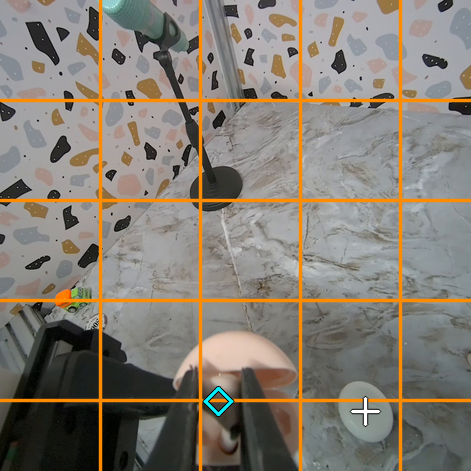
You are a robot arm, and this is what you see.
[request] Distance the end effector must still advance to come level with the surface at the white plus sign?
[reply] Approximately 9.9 cm
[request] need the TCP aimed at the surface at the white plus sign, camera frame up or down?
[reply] Down
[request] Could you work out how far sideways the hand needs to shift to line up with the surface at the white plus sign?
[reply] 15.0 cm to the right
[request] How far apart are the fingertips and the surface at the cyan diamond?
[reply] Approximately 0.6 cm
